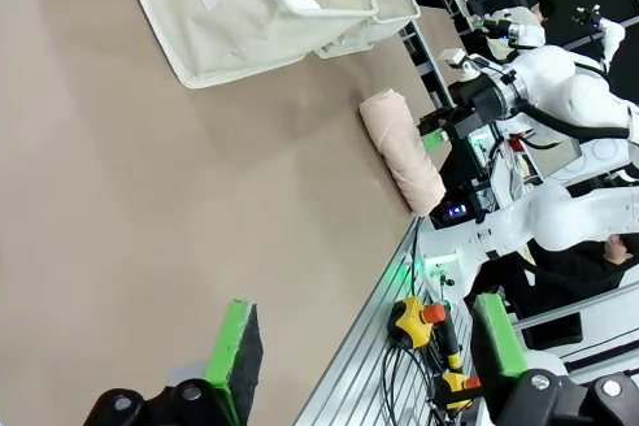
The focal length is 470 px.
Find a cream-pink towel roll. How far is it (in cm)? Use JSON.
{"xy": [385, 114], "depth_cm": 74.6}
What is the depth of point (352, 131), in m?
0.728
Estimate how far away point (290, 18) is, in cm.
39.2
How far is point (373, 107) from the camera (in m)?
0.749
